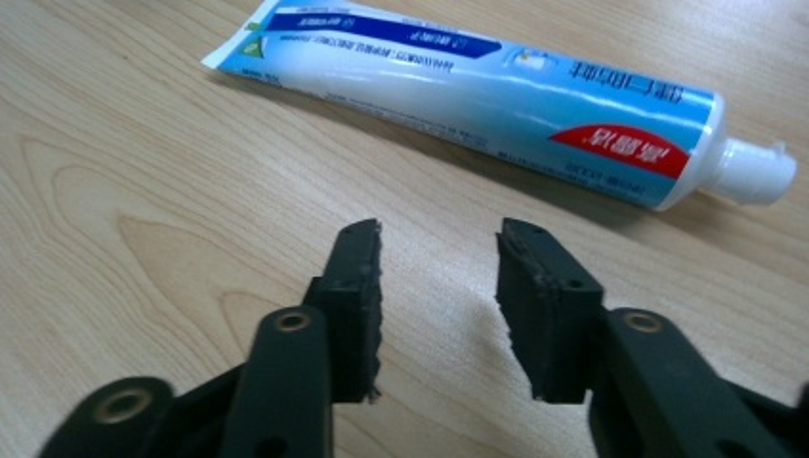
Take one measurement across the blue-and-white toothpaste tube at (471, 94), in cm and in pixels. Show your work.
Actual size: about 21.1 cm
Opposite edges: (238, 33), (791, 179)
Size in the image = sqrt((791 - 238)^2 + (179 - 33)^2) = 572 px
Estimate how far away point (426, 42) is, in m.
0.146
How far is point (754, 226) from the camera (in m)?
0.138
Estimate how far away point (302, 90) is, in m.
0.167
